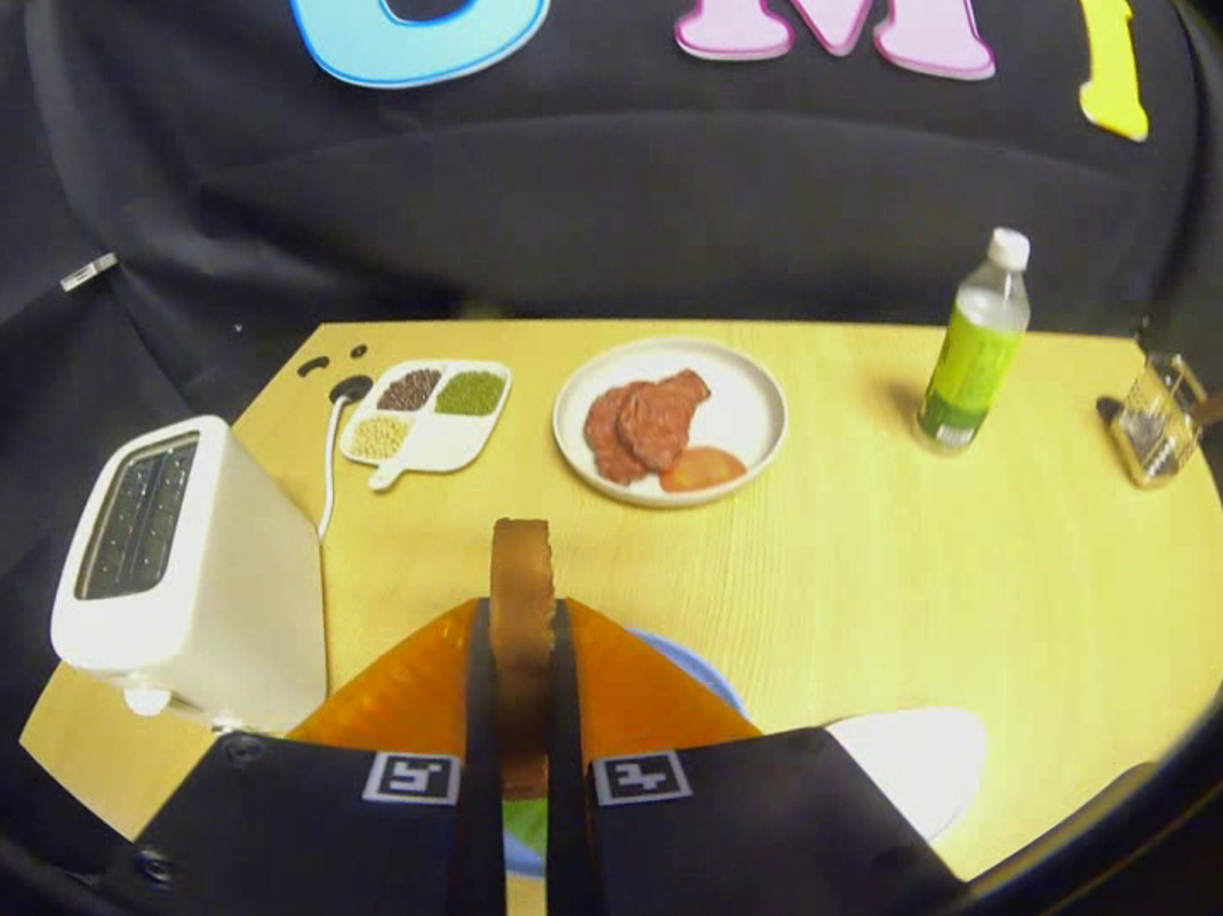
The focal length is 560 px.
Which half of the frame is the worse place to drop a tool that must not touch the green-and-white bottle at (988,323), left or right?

right

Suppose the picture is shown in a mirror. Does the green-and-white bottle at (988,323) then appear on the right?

no

